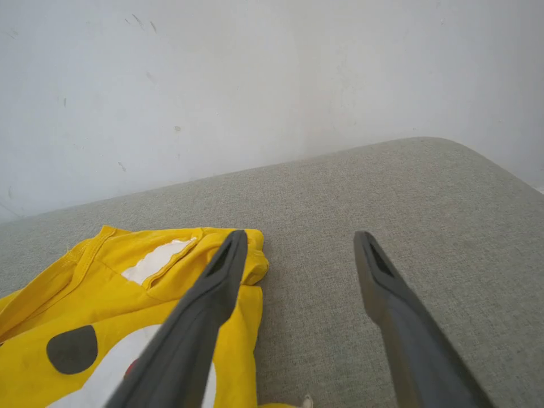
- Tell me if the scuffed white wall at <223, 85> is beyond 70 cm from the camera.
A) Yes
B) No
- B
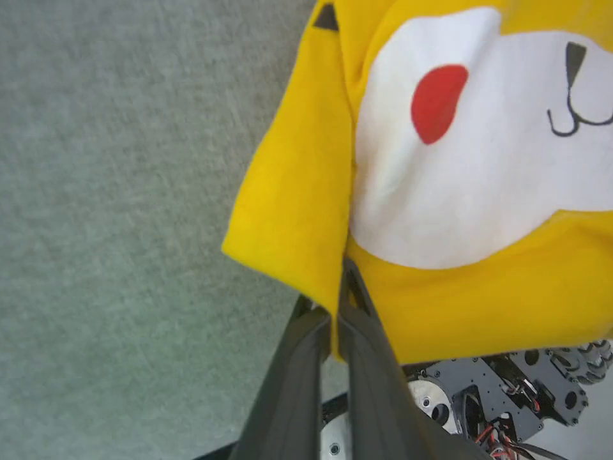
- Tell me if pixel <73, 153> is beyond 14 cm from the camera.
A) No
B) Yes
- A
